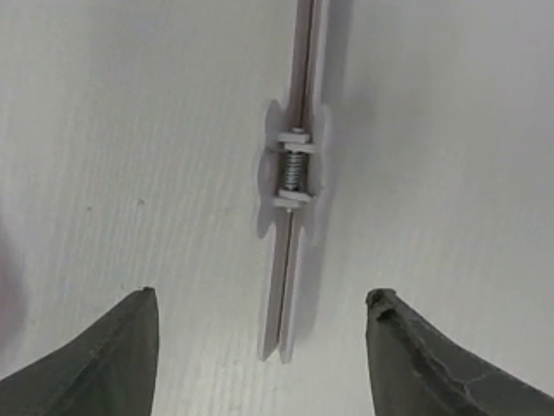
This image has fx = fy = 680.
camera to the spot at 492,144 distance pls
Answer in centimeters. 25.9
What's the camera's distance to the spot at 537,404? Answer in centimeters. 8.5
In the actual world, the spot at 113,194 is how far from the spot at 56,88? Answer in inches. 1.7
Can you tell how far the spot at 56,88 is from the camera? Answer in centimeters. 24.6
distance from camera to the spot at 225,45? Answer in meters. 0.247
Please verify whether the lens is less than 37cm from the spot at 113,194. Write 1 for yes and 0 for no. 1
